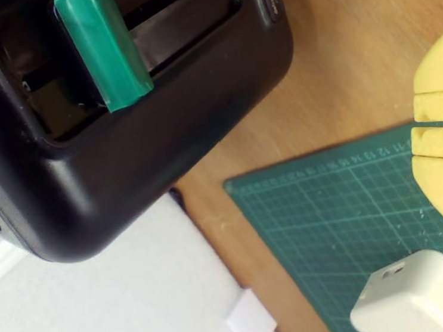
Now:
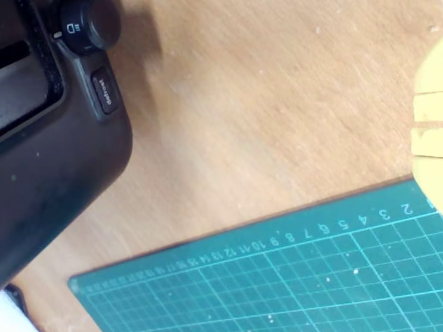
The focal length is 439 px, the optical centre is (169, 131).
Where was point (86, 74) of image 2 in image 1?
out of view
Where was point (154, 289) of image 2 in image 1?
[304, 188]
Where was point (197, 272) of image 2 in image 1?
[348, 171]
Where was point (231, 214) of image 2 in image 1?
[386, 114]
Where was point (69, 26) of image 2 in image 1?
out of view
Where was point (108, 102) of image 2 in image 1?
[275, 12]
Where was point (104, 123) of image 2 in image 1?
[272, 30]
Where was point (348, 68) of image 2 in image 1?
out of view
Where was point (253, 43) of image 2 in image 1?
out of view
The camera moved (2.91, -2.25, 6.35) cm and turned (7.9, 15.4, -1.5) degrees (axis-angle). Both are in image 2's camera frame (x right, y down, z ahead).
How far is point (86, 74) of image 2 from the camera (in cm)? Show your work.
Same point in image 1: out of view, so can't triangulate
Depth by eye: about 27.9 cm
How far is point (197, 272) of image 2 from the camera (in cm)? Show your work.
Same point in image 1: (348, 171)
Lens distortion: small
With the camera's turn undone = (348, 171) rotated by (-7.9, -15.4, 1.5) degrees = (222, 232)
Disparity in y = 232 - 272 = -40 px
Pixels from centre = 232 - 131 = 101 px
Depth = (focal length * move down - pixels from centre * move ahead) / disparity = (439 * (-2.25) - 101 * 6.35) / (-40) = (-987.75 - 641.35) / (-40) = -1629.1 / (-40) = 40.7 cm
